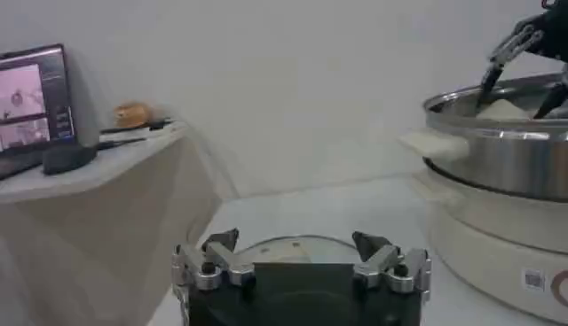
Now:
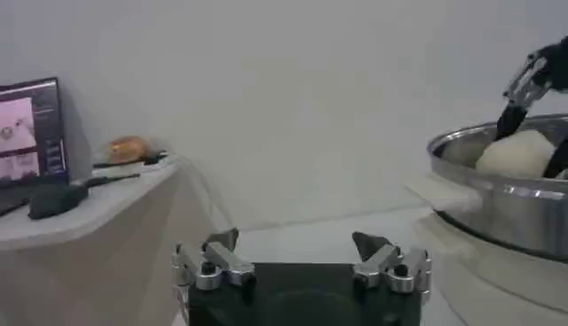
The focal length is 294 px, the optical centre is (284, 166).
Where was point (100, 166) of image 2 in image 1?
[107, 132]
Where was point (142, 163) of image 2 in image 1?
[148, 128]
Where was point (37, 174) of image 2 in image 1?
[48, 139]
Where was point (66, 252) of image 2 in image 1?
[77, 216]
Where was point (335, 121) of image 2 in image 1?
[336, 88]
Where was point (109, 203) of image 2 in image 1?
[117, 161]
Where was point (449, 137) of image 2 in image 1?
[446, 98]
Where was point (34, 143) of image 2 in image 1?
[43, 110]
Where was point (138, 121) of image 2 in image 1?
[143, 88]
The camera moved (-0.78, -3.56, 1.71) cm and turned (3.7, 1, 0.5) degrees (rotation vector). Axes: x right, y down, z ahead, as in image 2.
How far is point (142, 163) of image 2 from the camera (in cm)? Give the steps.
Same point in image 1: (148, 128)
Lens distortion: small
Without the rotation = (148, 128) rotated by (-3.7, -1, -0.5) degrees = (142, 148)
Parallax in y = 148 - 163 = -15 px
Pixels from centre = 148 - 166 = -18 px
Depth = (focal length × move down - pixels from centre × move ahead) / parallax = (294 × (-3.56) - (-18) × 1.71) / (-15) = (-1046.64 - (-30.78)) / (-15) = -1015.86 / (-15) = 67.7 cm
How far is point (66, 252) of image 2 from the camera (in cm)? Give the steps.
Same point in image 1: (77, 216)
Lens distortion: small
Without the rotation = (77, 216) rotated by (-3.7, -1, -0.5) degrees = (67, 238)
Parallax in y = 238 - 252 = -14 px
Pixels from centre = 238 - 166 = 72 px
Depth = (focal length × move down - pixels from centre × move ahead) / parallax = (294 × (-3.56) - 72 × 1.71) / (-14) = (-1046.64 - 123.12) / (-14) = -1169.76 / (-14) = 83.6 cm
